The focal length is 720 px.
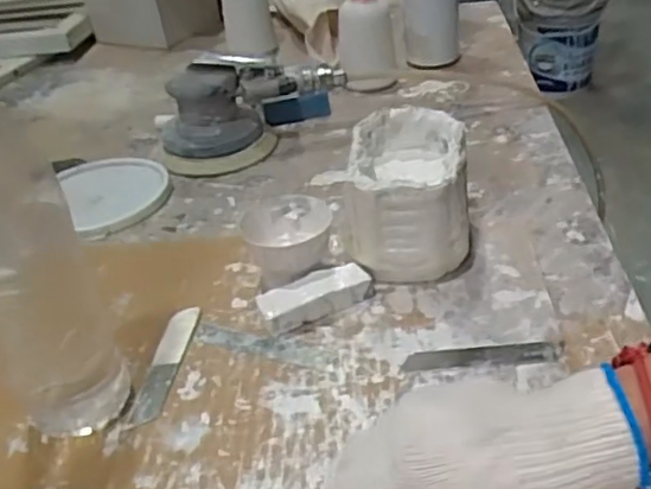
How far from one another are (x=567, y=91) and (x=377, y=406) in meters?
2.40

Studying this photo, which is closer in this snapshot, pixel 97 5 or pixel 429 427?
pixel 429 427

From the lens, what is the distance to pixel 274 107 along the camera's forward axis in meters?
0.77

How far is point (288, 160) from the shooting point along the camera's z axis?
0.69 meters

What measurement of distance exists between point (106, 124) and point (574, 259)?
21.68 inches

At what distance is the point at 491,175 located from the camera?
619 millimetres

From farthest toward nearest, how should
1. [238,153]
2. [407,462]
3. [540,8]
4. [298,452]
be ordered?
[540,8], [238,153], [298,452], [407,462]

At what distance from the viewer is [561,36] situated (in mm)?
2467

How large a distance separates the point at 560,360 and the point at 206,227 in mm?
314

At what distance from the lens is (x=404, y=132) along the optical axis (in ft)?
1.78

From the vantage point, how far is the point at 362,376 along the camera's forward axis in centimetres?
43.5

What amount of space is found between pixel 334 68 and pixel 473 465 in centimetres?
67.5

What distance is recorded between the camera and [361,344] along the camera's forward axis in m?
0.46

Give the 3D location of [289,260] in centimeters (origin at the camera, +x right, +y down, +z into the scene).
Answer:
(-2.4, 1.1, 48.3)

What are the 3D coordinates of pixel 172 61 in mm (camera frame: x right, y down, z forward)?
(-200, -240, 954)

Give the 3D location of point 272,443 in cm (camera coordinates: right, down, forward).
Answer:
(-2.9, 11.0, 40.0)

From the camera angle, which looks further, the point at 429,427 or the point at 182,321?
the point at 182,321

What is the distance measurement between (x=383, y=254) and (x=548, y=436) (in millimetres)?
221

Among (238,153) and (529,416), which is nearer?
(529,416)

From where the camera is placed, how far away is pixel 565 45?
2478 mm

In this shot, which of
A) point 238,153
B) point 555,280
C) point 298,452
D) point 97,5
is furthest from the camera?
point 97,5

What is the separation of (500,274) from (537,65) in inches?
87.39

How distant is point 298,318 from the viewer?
0.47 m
